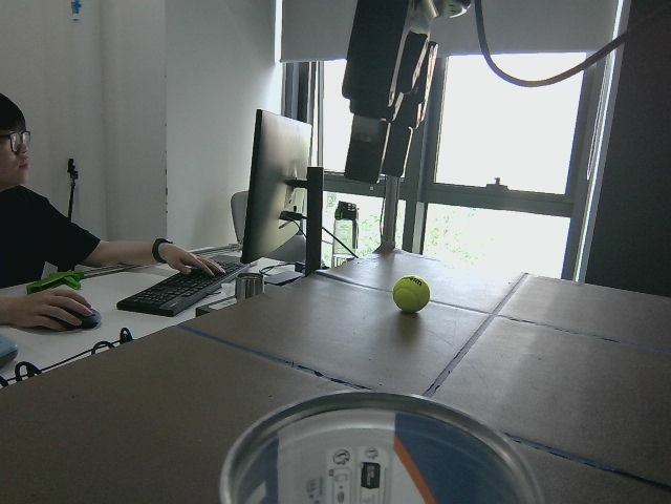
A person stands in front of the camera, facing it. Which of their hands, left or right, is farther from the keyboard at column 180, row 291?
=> Left.
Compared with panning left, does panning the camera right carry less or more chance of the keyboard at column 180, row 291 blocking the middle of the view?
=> Less.
